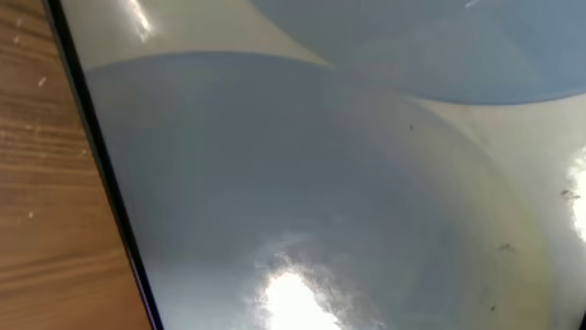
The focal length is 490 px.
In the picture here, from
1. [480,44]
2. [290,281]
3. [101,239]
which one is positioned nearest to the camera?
[480,44]

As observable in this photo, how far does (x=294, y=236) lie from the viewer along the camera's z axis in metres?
0.072

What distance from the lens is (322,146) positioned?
64 mm

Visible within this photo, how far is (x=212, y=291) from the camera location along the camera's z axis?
0.078 meters

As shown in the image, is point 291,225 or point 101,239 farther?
point 101,239

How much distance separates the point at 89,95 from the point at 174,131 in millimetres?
11

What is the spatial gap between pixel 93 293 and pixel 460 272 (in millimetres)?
256

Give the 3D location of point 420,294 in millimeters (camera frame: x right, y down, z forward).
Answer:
(20, 20, 74)

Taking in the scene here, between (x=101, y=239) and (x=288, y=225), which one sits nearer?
(x=288, y=225)

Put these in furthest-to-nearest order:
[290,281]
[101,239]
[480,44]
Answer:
1. [101,239]
2. [290,281]
3. [480,44]

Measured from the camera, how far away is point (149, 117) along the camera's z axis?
0.065m

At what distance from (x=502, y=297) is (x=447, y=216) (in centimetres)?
1.8

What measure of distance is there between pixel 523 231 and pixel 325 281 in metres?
0.031

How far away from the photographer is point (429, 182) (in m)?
0.065

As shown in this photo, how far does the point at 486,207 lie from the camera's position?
6.6 centimetres

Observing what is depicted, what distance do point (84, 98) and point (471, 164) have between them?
0.165 feet

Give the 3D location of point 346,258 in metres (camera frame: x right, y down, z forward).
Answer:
(0.008, 0.014, 0.073)

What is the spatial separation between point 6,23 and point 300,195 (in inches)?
4.06

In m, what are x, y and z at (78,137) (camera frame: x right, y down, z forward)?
(-0.073, -0.009, 0.176)

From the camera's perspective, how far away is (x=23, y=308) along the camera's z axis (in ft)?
0.838

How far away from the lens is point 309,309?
0.257 ft

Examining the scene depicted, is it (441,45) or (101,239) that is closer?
(441,45)

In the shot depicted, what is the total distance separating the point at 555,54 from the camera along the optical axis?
5.4 cm
